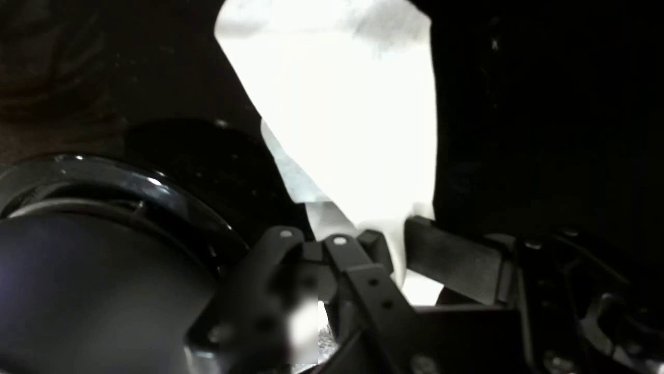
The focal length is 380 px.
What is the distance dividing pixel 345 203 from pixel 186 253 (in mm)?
87

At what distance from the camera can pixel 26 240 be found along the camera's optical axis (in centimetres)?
16.5

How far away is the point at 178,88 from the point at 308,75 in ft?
0.201

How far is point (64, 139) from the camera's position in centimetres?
18.5

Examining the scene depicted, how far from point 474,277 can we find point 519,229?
6.1cm

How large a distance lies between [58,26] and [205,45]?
0.208 feet

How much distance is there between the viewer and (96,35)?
157 millimetres

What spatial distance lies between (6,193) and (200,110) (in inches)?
5.00

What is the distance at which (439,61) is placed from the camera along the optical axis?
14.5cm

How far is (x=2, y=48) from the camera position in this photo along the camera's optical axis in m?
0.166

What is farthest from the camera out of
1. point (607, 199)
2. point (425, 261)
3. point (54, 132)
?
point (54, 132)

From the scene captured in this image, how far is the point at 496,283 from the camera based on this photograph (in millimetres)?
121

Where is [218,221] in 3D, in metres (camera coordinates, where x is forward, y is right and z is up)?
(0.194, -0.059, -0.017)

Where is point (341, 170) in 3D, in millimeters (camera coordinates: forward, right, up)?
(156, 3, 7)

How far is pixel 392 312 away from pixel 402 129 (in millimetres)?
83

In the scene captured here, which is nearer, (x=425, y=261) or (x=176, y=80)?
(x=425, y=261)

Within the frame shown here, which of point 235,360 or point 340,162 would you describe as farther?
point 340,162

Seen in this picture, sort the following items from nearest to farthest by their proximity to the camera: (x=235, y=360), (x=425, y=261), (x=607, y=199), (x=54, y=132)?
(x=235, y=360), (x=425, y=261), (x=607, y=199), (x=54, y=132)

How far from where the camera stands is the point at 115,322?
0.150 meters

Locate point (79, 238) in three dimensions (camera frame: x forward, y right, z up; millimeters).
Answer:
(167, -112, -22)

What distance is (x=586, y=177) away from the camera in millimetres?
157

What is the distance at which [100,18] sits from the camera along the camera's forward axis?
0.153 metres

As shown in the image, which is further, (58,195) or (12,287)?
(58,195)
